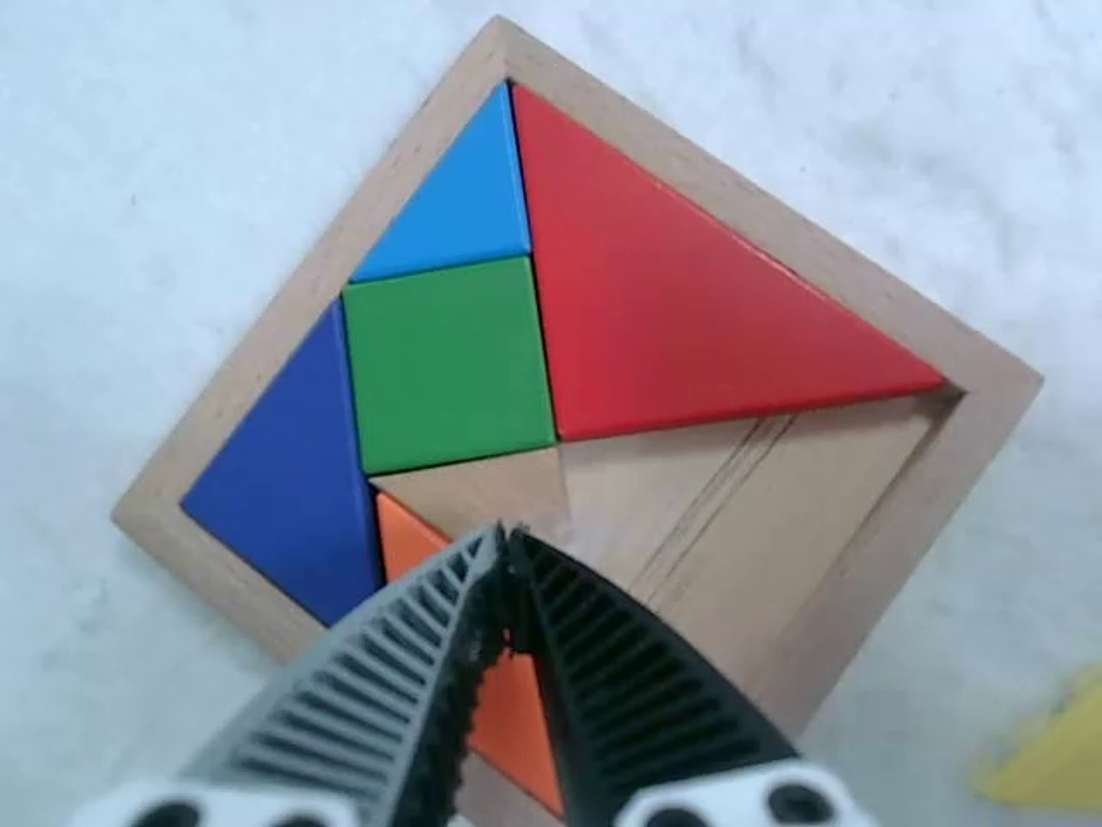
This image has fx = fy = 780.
Prompt: Please tell me the depth of the light blue triangle seen at <457, 197> as seen from the camera.
Response: 0.144 m

Prompt: How far is the green square seen at <451, 362> to the square wooden tray seen at <982, 405>?
Response: 0.094 m

Prompt: Let me check the distance from the light blue triangle seen at <457, 197> to the large red triangle seen at <689, 293>.
Response: 0.046 m

Prompt: Give me the width of the green square seen at <451, 362>, please.
Response: 0.035 m

